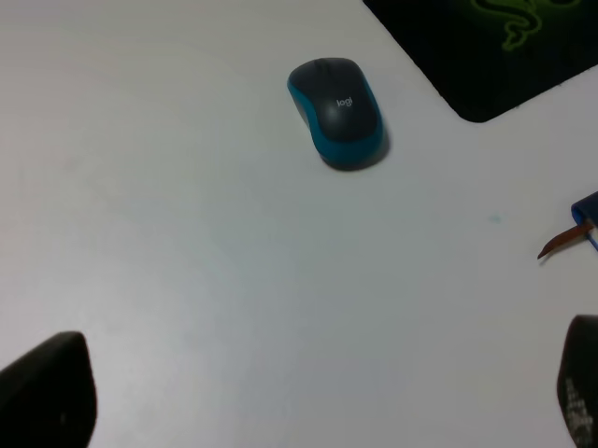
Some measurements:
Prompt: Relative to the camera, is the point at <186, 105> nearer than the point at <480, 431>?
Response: No.

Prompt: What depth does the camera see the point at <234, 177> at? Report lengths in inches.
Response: ~16.8 inches.

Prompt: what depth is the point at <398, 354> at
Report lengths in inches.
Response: ~14.6 inches.

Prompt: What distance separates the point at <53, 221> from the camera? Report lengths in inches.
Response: ~16.2 inches.

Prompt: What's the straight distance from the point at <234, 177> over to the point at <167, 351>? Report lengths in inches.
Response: ~5.3 inches.

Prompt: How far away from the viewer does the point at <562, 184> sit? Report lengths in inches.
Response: ~16.7 inches.

